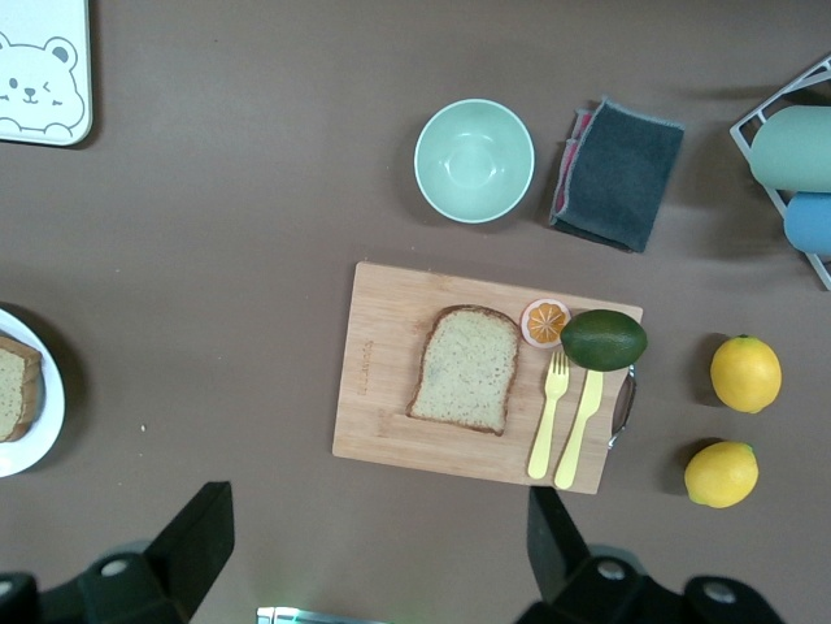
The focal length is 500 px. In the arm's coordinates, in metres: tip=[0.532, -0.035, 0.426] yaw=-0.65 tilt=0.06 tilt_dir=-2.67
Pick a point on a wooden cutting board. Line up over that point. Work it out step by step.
Wooden cutting board: at (396, 302)
Going straight down, the gripper lands at: (415, 304)
Error right in the picture ~ -0.020 m
Error up in the picture ~ 0.002 m
Picture right, in the arm's axes = (cos(yaw), sin(yaw)) = (cos(-0.65), sin(-0.65)) = (0.796, -0.605)
Picture up, in the arm's axes = (-sin(yaw), cos(yaw)) = (0.605, 0.796)
Move = error right * picture right + error up * picture up = -0.020 * (0.796, -0.605) + 0.002 * (0.605, 0.796) = (-0.015, 0.014) m
New position = tip + move = (0.532, -0.035) + (-0.015, 0.014) = (0.517, -0.021) m
Distance to move = sqrt((-0.015)**2 + 0.014**2) = 0.021 m
Already lined up (within 0.02 m)? 0.021 >= 0.02, so no
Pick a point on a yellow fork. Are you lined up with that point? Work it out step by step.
Yellow fork: at (558, 369)
Going straight down, the gripper lands at: (415, 304)
Error right in the picture ~ 0.162 m
Error up in the picture ~ -0.076 m
Picture right, in the arm's axes = (cos(yaw), sin(yaw)) = (cos(-0.65), sin(-0.65)) = (0.796, -0.605)
Picture up, in the arm's axes = (-sin(yaw), cos(yaw)) = (0.605, 0.796)
Move = error right * picture right + error up * picture up = 0.162 * (0.796, -0.605) + (-0.076) * (0.605, 0.796) = (0.083, -0.159) m
New position = tip + move = (0.532, -0.035) + (0.083, -0.159) = (0.615, -0.194) m
Distance to move = sqrt(0.083**2 + (-0.159)**2) = 0.179 m
Lined up (within 0.02 m)? 0.179 >= 0.02, so no
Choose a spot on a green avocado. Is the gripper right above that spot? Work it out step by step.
Green avocado: at (604, 341)
Going straight down, the gripper lands at: (415, 304)
Error right in the picture ~ 0.194 m
Error up in the picture ~ -0.031 m
Picture right, in the arm's axes = (cos(yaw), sin(yaw)) = (cos(-0.65), sin(-0.65)) = (0.796, -0.605)
Picture up, in the arm's axes = (-sin(yaw), cos(yaw)) = (0.605, 0.796)
Move = error right * picture right + error up * picture up = 0.194 * (0.796, -0.605) + (-0.031) * (0.605, 0.796) = (0.136, -0.142) m
New position = tip + move = (0.532, -0.035) + (0.136, -0.142) = (0.668, -0.177) m
Distance to move = sqrt(0.136**2 + (-0.142)**2) = 0.197 m
Lined up (within 0.02 m)? 0.197 >= 0.02, so no
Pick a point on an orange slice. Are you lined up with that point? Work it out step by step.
Orange slice: at (547, 317)
Going straight down, the gripper lands at: (415, 304)
Error right in the picture ~ 0.148 m
Error up in the picture ~ -0.016 m
Picture right, in the arm's axes = (cos(yaw), sin(yaw)) = (cos(-0.65), sin(-0.65)) = (0.796, -0.605)
Picture up, in the arm's axes = (-sin(yaw), cos(yaw)) = (0.605, 0.796)
Move = error right * picture right + error up * picture up = 0.148 * (0.796, -0.605) + (-0.016) * (0.605, 0.796) = (0.108, -0.102) m
New position = tip + move = (0.532, -0.035) + (0.108, -0.102) = (0.640, -0.137) m
Distance to move = sqrt(0.108**2 + (-0.102)**2) = 0.149 m
Lined up (within 0.02 m)? 0.149 >= 0.02, so no
